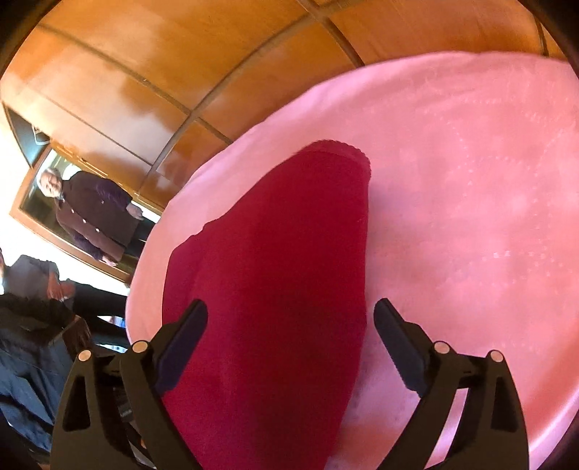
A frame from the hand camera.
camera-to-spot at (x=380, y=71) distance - 0.249m
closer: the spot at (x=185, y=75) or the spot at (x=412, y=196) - The spot at (x=412, y=196)
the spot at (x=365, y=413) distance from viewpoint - 0.112m
